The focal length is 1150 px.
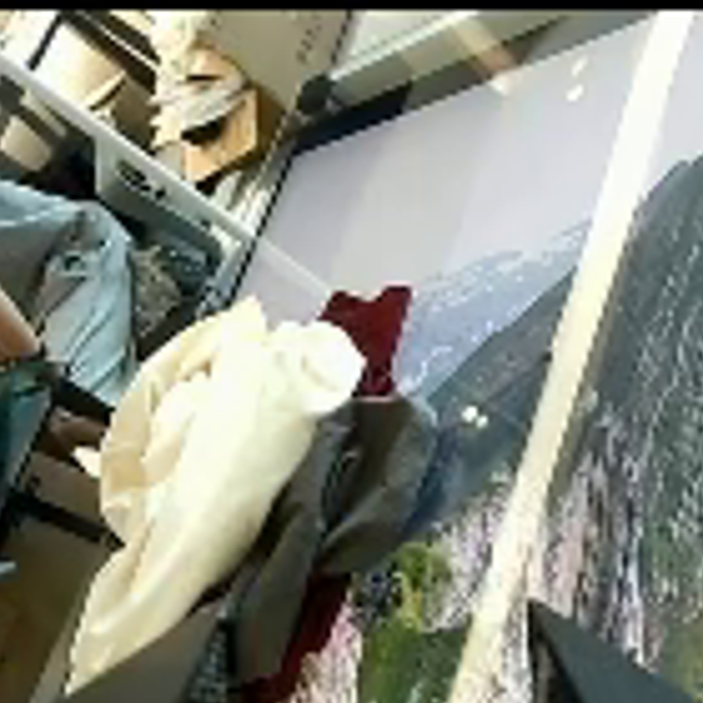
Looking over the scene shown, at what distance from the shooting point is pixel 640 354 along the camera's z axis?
2.637ft

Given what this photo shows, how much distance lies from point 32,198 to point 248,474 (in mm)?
1553

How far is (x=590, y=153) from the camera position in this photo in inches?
38.82

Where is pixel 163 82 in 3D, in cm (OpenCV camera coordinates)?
(-56.2, -79.4, 356.3)

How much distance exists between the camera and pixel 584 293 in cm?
88.5

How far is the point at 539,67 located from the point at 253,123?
2.265 meters

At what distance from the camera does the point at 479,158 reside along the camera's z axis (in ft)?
3.648

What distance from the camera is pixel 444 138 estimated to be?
118.2cm

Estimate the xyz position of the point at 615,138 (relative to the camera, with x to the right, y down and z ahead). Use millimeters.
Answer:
(215, -173, 971)

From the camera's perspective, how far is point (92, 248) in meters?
2.321

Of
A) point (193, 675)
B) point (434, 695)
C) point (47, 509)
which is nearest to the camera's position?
point (193, 675)

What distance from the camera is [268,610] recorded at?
2.848 ft

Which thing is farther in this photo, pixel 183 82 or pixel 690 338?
pixel 183 82

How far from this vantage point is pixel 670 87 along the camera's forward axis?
94.9cm

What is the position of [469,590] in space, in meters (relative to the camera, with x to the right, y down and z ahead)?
(0.083, 0.166, 0.793)

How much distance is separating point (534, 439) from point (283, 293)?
485 mm

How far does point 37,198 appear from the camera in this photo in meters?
2.298

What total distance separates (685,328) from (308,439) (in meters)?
0.298

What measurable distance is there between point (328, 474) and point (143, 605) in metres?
0.173

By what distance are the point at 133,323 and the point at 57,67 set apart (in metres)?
1.819

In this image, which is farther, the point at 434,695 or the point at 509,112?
the point at 509,112

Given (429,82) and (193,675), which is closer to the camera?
(193,675)

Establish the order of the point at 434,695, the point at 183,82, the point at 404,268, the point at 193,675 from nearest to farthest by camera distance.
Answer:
the point at 193,675 → the point at 434,695 → the point at 404,268 → the point at 183,82
